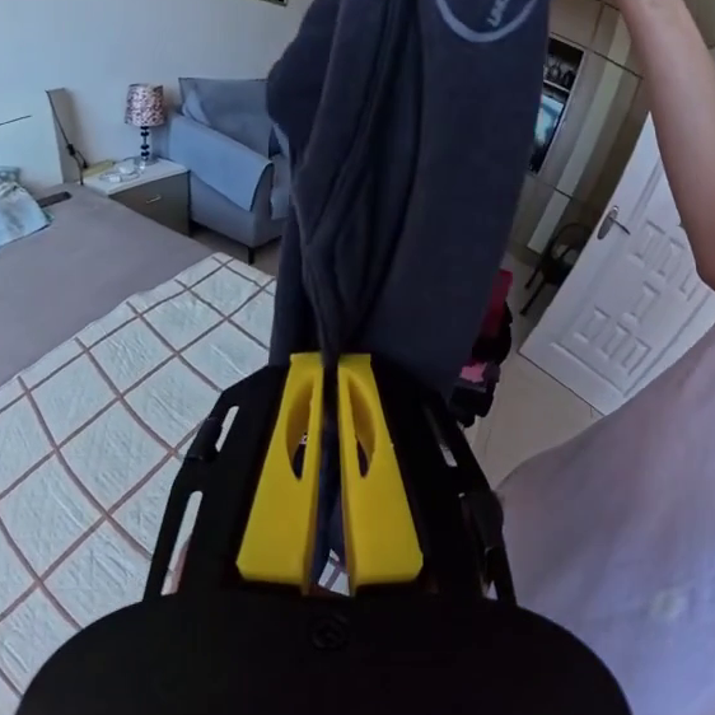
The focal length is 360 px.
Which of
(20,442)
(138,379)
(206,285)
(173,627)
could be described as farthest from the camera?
(206,285)

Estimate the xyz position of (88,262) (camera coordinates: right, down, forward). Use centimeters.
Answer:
(-93.9, -34.1, 100.0)

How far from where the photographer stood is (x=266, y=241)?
218.9cm

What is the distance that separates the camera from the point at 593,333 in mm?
2025

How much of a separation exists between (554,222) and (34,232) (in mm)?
4161

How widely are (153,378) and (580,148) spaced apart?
416.7 cm

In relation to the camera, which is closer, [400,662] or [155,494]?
[400,662]

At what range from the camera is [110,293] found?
927mm

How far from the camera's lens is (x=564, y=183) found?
10.412 feet

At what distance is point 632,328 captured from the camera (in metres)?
1.86

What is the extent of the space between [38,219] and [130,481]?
53.51 inches

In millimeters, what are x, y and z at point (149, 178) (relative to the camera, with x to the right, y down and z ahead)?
(-1195, -1064, 1706)

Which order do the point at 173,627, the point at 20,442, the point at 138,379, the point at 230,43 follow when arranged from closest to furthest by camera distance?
the point at 173,627 → the point at 20,442 → the point at 138,379 → the point at 230,43

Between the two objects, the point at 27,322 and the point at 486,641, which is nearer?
the point at 486,641

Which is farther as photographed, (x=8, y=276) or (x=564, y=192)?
(x=564, y=192)

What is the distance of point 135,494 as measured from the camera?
57.0 centimetres

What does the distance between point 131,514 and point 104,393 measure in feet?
1.03

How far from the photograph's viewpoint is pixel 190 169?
6.305 feet

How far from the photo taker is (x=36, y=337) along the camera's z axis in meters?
0.73

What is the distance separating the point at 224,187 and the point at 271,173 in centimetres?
32.3

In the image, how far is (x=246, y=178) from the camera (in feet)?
6.01

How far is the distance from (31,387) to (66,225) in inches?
36.56

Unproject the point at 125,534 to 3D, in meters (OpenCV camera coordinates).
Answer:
(-0.412, 0.326, 0.509)
